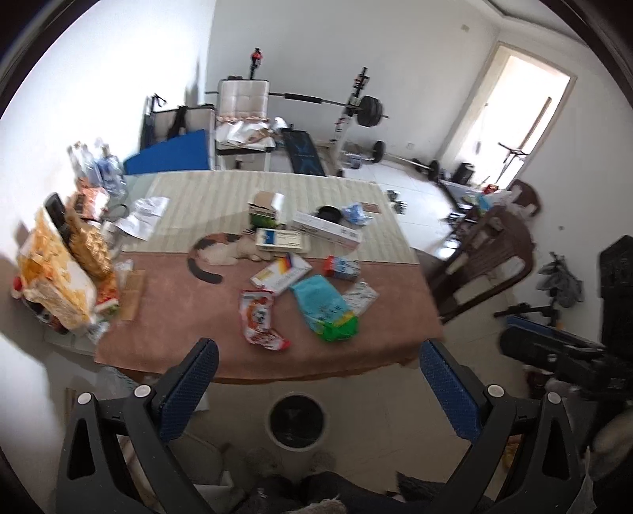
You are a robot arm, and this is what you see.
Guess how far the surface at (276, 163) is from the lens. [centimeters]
209.1 centimeters
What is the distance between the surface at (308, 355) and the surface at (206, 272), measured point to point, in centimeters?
31.9 centimeters
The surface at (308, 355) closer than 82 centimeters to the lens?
yep
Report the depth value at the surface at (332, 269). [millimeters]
624 millimeters
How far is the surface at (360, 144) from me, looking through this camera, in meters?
2.607 meters
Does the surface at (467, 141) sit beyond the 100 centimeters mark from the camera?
yep
